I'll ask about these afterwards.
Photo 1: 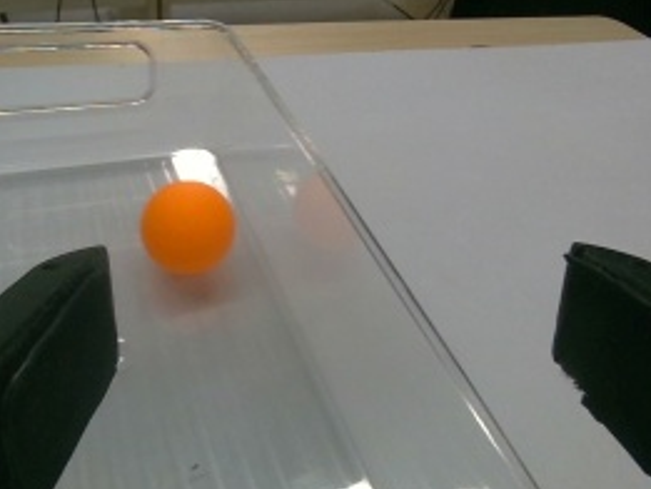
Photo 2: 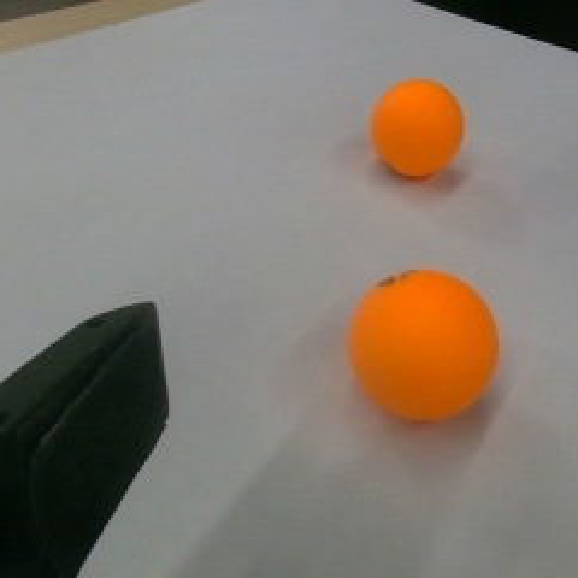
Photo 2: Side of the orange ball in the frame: right.
